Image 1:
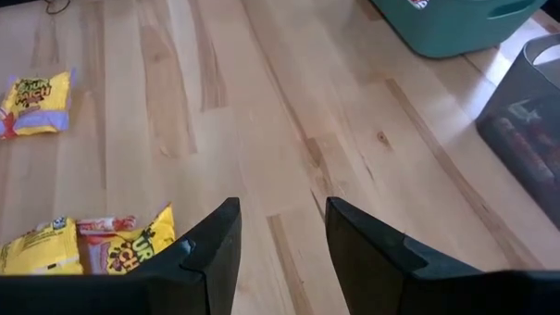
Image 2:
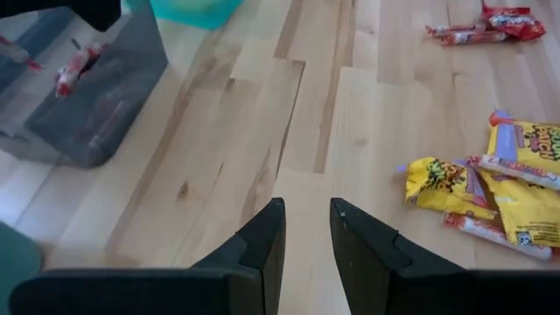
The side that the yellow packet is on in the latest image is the right.
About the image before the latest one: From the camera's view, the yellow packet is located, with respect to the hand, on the left.
